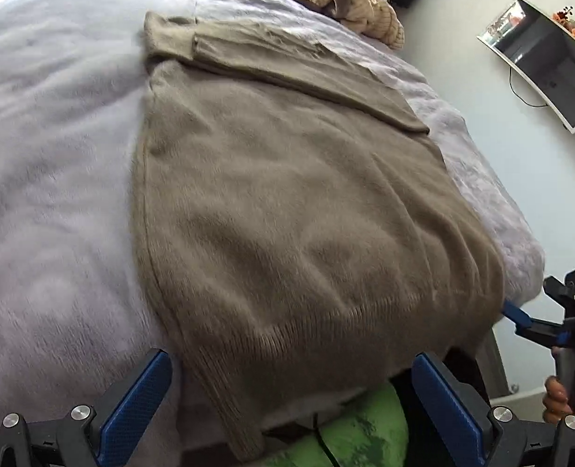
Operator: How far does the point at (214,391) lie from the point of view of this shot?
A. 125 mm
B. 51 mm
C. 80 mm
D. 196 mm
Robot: A.
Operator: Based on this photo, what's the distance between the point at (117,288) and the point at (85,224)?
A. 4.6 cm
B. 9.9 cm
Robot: A.
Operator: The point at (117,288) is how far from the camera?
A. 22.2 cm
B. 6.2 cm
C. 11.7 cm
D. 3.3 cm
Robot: C.
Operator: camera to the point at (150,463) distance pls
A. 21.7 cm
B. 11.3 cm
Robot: B.
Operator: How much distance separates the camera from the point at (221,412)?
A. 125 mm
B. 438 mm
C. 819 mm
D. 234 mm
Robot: A.
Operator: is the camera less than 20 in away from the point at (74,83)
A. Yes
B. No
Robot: A.
